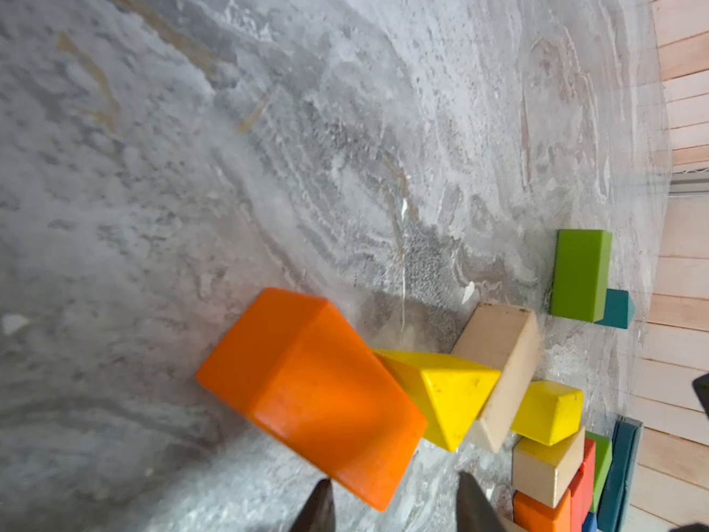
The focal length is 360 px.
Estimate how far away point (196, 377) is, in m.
0.089
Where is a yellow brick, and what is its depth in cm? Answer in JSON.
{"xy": [446, 383], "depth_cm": 12.1}
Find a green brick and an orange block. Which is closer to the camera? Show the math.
Green brick: at (582, 247), depth ≈ 25.0 cm
Orange block: at (293, 367), depth ≈ 7.6 cm
Compare the depths: 7.6 < 25.0
Closer to the camera: orange block
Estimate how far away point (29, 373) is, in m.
0.068
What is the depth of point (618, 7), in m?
0.309
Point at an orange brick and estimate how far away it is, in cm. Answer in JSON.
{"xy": [582, 486], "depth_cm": 28.2}
